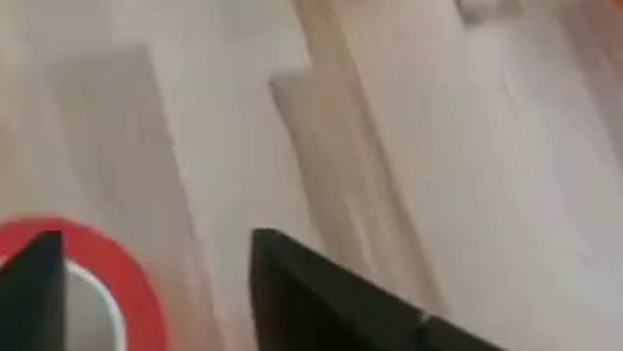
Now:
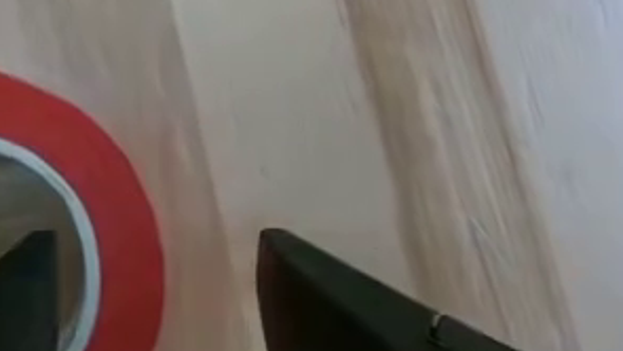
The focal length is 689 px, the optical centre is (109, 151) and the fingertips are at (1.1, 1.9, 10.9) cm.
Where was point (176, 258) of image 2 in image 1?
out of view
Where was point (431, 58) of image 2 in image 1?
[363, 205]
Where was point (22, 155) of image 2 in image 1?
[82, 274]
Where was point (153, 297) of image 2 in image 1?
out of view
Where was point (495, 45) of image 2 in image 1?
[407, 195]
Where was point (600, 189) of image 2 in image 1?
[490, 295]
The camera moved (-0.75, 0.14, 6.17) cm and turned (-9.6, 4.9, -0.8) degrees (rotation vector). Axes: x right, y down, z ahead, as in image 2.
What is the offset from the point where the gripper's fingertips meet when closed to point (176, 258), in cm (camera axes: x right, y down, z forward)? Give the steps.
Same point in image 1: out of view, so can't triangulate
Depth ~ 12.4 cm
Right of the camera = (x - centre x) * depth / focal length = (176 - 109) * 12.4 / 689 = 1.2 cm
Down from the camera = (y - centre y) * depth / focal length = (258 - 151) * 12.4 / 689 = 1.9 cm
Offset = (right, down, depth) - fingertips = (1.2, 1.9, 12.4) - (1.1, 1.9, 10.9) = (0.1, 0.0, 1.5) cm
Between the fingers? maybe
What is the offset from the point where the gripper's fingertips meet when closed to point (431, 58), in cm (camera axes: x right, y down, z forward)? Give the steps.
Same point in image 1: (363, 205)
Lens distortion: small
Without the rotation = (363, 205) rotated by (9.6, -4.9, 0.8) degrees = (298, 92)
Shift in x = 298 - 431 = -133 px
Pixels from centre = 298 - 109 = 189 px
Depth = (focal length * move right - pixels from centre * move ahead) / shift = (689 * (-0.75) - 189 * 6.17) / (-133) = (-516.75 - 1166.13) / (-133) = -1682.88 / (-133) = 12.7 cm
Right of the camera = (x - centre x) * depth / focal length = (431 - 109) * 12.7 / 689 = 5.9 cm
Down from the camera = (y - centre y) * depth / focal length = (58 - 151) * 12.7 / 689 = -1.7 cm
Offset = (right, down, depth) - fingertips = (5.9, -1.7, 12.7) - (1.1, 1.9, 10.9) = (4.8, -3.6, 1.8) cm
Between the fingers? no
